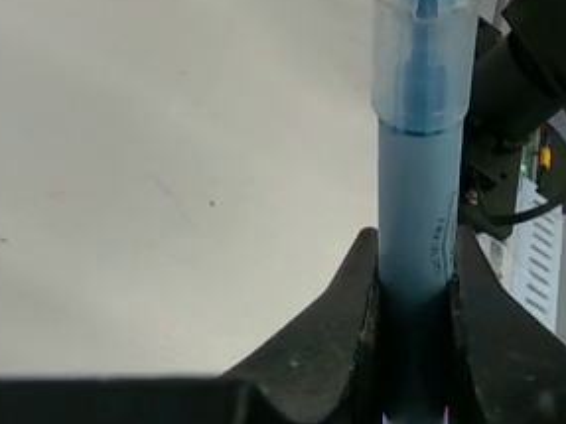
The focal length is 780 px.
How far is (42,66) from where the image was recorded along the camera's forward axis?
389 mm

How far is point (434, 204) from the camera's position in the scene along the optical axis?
0.10 meters

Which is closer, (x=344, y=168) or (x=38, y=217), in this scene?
(x=38, y=217)

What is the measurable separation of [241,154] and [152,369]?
127 mm

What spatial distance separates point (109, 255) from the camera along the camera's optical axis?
0.36 m

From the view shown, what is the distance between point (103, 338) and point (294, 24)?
242mm

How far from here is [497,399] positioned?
0.07 m

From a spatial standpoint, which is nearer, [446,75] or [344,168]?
[446,75]

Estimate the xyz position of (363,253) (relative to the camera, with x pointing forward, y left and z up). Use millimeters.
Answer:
(130, -14, -7)

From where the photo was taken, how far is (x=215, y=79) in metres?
0.44

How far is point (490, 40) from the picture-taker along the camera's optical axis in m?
0.57

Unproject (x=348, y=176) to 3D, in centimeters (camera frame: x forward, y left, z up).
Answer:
(45.3, -3.9, 2.1)

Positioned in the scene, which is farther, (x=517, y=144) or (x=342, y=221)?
(x=517, y=144)

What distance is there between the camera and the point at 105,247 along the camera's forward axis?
0.36m

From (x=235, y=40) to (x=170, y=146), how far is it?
9.4 centimetres

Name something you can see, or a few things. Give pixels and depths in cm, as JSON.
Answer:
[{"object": "light blue marker", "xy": [417, 204], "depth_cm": 10.4}]

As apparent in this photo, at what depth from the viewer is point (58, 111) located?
381 mm
